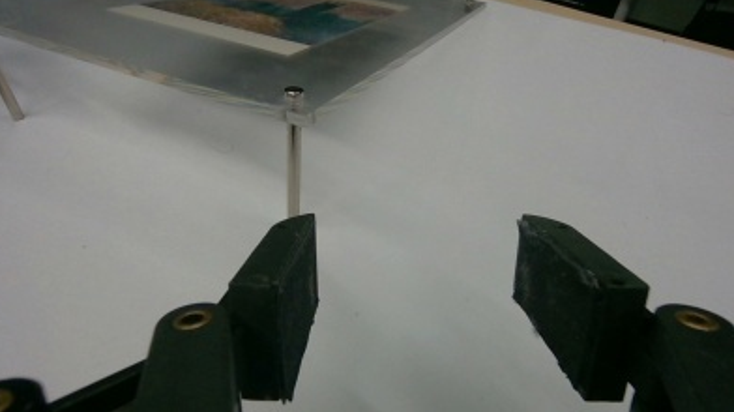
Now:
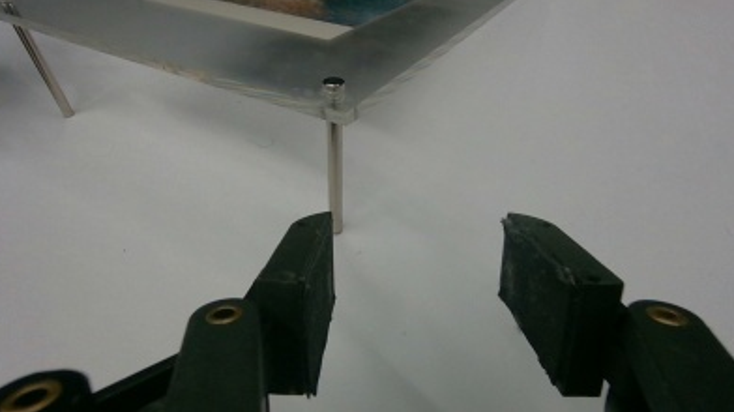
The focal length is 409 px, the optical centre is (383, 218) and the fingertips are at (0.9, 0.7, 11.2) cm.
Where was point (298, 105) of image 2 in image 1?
[262, 108]
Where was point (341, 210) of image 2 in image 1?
[298, 210]
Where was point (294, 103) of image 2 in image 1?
[259, 107]
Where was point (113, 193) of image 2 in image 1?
[70, 194]
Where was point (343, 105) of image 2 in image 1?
[303, 110]
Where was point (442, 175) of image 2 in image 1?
[394, 180]
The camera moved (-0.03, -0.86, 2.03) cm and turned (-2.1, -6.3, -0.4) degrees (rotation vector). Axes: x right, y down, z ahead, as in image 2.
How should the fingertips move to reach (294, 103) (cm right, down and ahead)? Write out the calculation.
Same point in image 1: (259, 107)
Lens distortion: small, but the point shifts too little to triangulate reliably
Depth by eye: about 14.5 cm
Right of the camera = (x - centre x) * depth / focal length = (294 - 383) * 14.5 / 409 = -3.2 cm
Down from the camera = (y - centre y) * depth / focal length = (103 - 218) * 14.5 / 409 = -4.1 cm
Offset = (right, down, depth) - fingertips = (-3.2, -4.1, 14.5) - (0.9, 0.7, 11.2) = (-4.1, -4.8, 3.3) cm
Would the fingertips close on that exact spot? no
